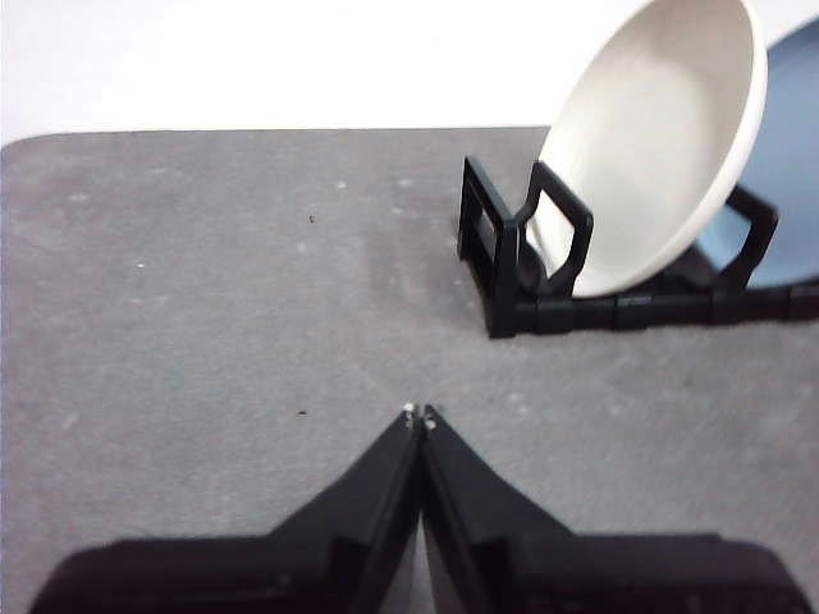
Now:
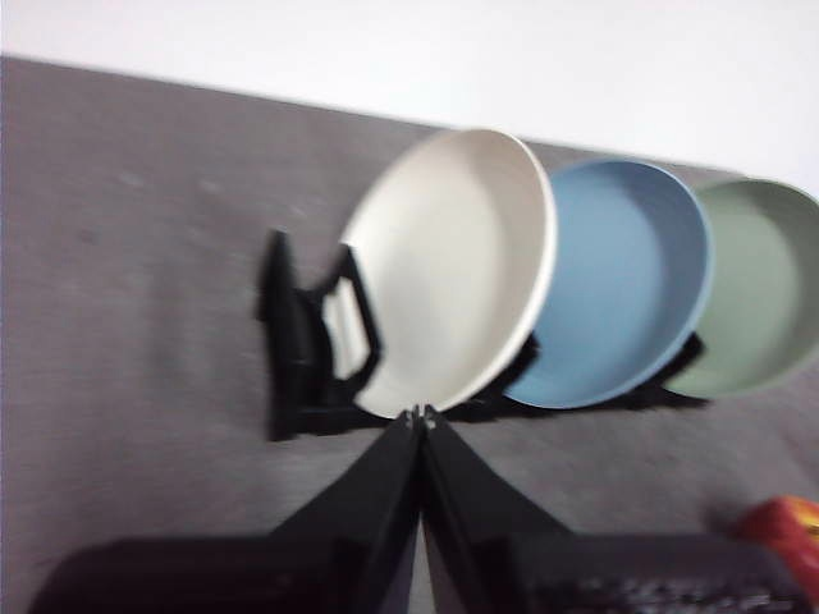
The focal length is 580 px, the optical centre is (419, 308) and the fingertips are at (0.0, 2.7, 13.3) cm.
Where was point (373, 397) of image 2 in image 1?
[589, 288]
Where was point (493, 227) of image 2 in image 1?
[692, 92]
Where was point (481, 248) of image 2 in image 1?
[685, 114]
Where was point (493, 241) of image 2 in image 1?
[696, 100]
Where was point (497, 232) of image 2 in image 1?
[697, 94]
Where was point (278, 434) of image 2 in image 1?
[496, 332]
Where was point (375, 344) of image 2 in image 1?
[579, 218]
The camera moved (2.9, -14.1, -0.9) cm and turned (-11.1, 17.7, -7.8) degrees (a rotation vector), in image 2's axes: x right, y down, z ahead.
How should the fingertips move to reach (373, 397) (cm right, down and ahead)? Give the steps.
Match in image 1: (589, 288)
Lens distortion: small
Corrected for the turn = (589, 288) rotated by (11.1, -17.7, 7.8) degrees = (416, 187)
Parallax in y = 187 − 397 = -210 px
Pixels from centre = 187 − 308 = -121 px
Depth = (focal length × move down − pixels from centre × move ahead) ÷ parallax = (580 × (-14.1) − (-121) × (-0.9)) ÷ (-210) = (-8178 − 108.9) ÷ (-210) = -8286.9 ÷ (-210) = 39.5 cm
Right of the camera = (x − centre x) × depth ÷ focal length = (373 − 419) × 39.5 ÷ 580 = -3.1 cm
Down from the camera = (y − centre y) × depth ÷ focal length = (397 − 308) × 39.5 ÷ 580 = 6.1 cm
From the fingertips = (right, down, depth) − fingertips = (-3.1, 6.1, 39.5) − (0.0, 2.7, 13.3) = (-3.1, 3.4, 26.2) cm
Between the fingers? no
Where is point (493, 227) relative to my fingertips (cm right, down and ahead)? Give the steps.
Match in image 1: (692, 92)
Lens distortion: small
Corrected for the turn = (692, 92) rotated by (11.1, -17.7, 7.8) degrees = (542, 10)
Parallax in y = 10 − 227 = -217 px
Pixels from centre = 10 − 308 = -298 px
Depth = (focal length × move down − pixels from centre × move ahead) ÷ parallax = (580 × (-14.1) − (-298) × (-0.9)) ÷ (-217) = (-8178 − 268.2) ÷ (-217) = -8446.2 ÷ (-217) = 38.9 cm
Right of the camera = (x − centre x) × depth ÷ focal length = (493 − 419) × 38.9 ÷ 580 = 5.0 cm
Down from the camera = (y − centre y) × depth ÷ focal length = (227 − 308) × 38.9 ÷ 580 = -5.4 cm
From the fingertips = (right, down, depth) − fingertips = (5.0, -5.4, 38.9) − (0.0, 2.7, 13.3) = (5.0, -8.1, 25.6) cm
Between the fingers? no
